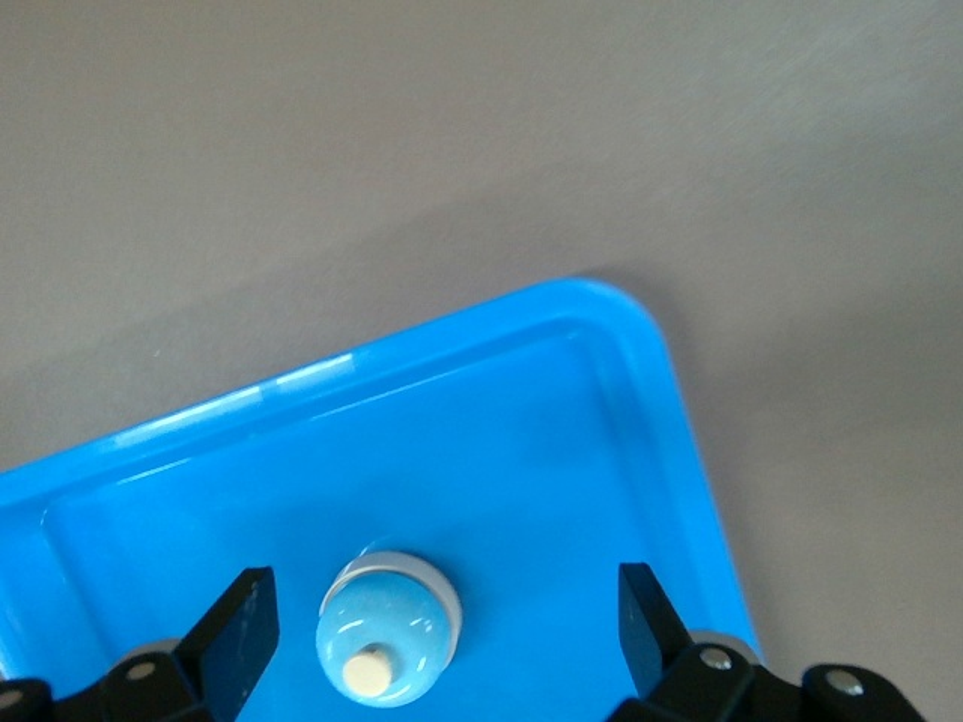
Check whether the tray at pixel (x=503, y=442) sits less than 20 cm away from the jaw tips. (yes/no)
yes

